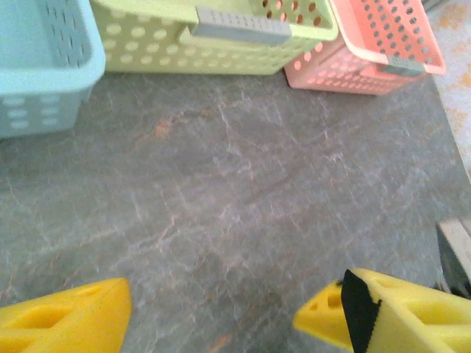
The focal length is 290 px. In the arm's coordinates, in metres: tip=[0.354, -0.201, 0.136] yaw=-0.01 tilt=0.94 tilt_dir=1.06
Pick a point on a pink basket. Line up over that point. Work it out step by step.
Pink basket: pixel (368, 55)
Spot straight below the gripper: (136, 281)
Error right in the picture ≈ 0.166 m
Error up in the picture ≈ 0.195 m
Picture right, in the arm's axes = (cos(yaw), sin(yaw)) = (cos(-0.01), sin(-0.01)) = (1.000, -0.010)
Picture up, in the arm's axes = (-sin(yaw), cos(yaw)) = (0.010, 1.000)
Move = error right × picture right + error up × picture up = 0.166 × (1.000, -0.010) + 0.195 × (0.010, 1.000) = (0.168, 0.193) m
Goal = tip + move = (0.354, -0.201) + (0.168, 0.193) = (0.522, -0.008) m
Distance to move = √(0.168² + 0.193²) = 0.256 m
Lined up before the move (within 0.02 m)? 0.256 ≥ 0.02, so no
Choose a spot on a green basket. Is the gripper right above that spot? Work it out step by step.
Green basket: pixel (221, 44)
Spot straight below the gripper: (136, 281)
Error right in the picture ≈ 0.030 m
Error up in the picture ≈ 0.167 m
Picture right, in the arm's axes = (cos(yaw), sin(yaw)) = (cos(-0.01), sin(-0.01)) = (1.000, -0.010)
Picture up, in the arm's axes = (-sin(yaw), cos(yaw)) = (0.010, 1.000)
Move = error right × picture right + error up × picture up = 0.030 × (1.000, -0.010) + 0.167 × (0.010, 1.000) = (0.032, 0.167) m
Goal = tip + move = (0.354, -0.201) + (0.032, 0.167) = (0.386, -0.034) m
Distance to move = √(0.032² + 0.167²) = 0.170 m
Lined up (within 0.02 m)? 0.170 ≥ 0.02, so no
